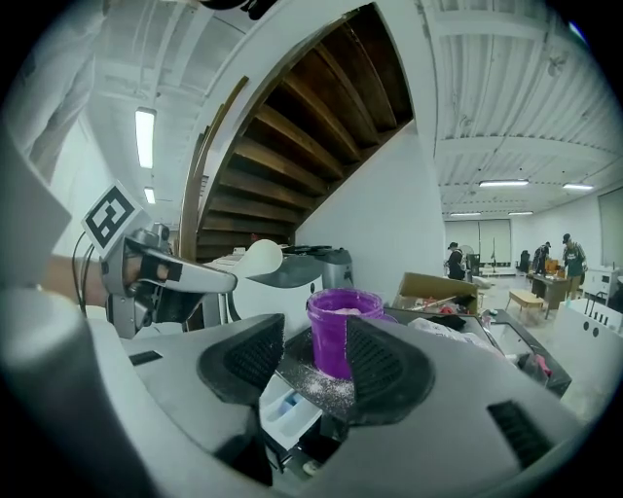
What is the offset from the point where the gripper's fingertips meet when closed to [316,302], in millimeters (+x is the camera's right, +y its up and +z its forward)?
(19, -92, 250)

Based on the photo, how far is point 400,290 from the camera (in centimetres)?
94.0

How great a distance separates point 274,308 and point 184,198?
1419 millimetres

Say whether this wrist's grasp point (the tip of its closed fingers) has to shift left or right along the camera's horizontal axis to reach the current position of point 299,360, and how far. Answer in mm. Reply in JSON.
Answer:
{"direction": "left", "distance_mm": 24}

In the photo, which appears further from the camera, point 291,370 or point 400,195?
point 400,195

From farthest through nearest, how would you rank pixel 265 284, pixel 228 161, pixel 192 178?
pixel 192 178
pixel 228 161
pixel 265 284

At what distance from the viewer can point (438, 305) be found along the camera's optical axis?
71.3 cm

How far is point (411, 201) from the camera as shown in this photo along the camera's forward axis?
1308 mm

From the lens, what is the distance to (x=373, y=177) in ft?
4.87

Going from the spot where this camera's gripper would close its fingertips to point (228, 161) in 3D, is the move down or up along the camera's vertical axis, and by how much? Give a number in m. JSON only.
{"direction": "up", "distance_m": 0.631}

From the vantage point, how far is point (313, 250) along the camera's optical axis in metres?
1.29

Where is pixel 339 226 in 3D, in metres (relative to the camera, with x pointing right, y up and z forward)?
(0.330, 0.223, 1.749)

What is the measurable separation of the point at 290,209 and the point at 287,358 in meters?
1.76

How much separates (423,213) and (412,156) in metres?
0.63

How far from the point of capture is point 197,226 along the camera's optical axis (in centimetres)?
124.1

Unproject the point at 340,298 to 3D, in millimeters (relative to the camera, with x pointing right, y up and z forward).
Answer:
(79, -151, 395)

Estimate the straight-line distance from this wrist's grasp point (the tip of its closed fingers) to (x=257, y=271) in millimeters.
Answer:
104

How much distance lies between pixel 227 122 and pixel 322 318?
1670 mm

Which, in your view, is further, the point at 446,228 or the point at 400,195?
the point at 446,228

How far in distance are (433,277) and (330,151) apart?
4.753 feet

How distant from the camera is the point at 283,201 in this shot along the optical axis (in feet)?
5.14

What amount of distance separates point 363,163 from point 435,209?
939 mm

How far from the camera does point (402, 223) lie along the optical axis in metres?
1.37

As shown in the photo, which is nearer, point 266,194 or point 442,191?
point 266,194

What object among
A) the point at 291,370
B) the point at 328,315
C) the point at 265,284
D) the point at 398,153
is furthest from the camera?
the point at 398,153

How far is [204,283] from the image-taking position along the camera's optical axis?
0.13 metres

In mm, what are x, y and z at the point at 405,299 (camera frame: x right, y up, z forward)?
(694, -406, 949)
